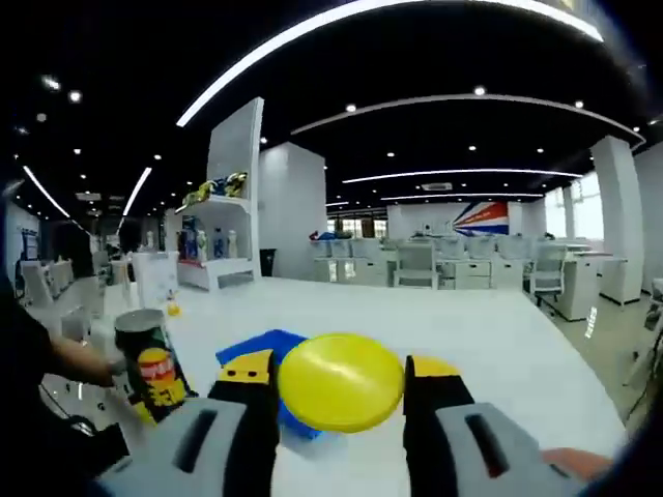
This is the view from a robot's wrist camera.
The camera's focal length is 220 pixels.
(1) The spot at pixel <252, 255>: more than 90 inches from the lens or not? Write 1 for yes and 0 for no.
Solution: 0
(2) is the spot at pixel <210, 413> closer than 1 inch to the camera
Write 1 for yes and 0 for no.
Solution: 0
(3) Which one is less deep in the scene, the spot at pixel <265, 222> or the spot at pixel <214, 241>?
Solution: The spot at pixel <214, 241>
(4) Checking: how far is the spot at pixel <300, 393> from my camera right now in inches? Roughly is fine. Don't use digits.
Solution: Three inches
